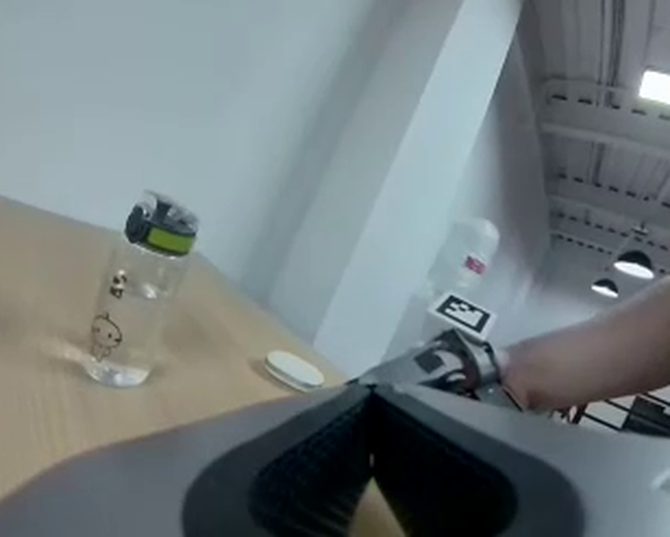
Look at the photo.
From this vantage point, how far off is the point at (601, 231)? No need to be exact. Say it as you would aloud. three hundred fifty-eight centimetres
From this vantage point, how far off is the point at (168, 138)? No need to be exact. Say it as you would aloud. sixty-five centimetres
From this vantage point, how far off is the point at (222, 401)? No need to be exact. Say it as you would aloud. thirty-one centimetres
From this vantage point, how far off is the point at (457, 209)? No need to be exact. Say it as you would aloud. one hundred eighty-eight centimetres
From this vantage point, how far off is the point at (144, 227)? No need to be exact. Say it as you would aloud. twenty-two centimetres
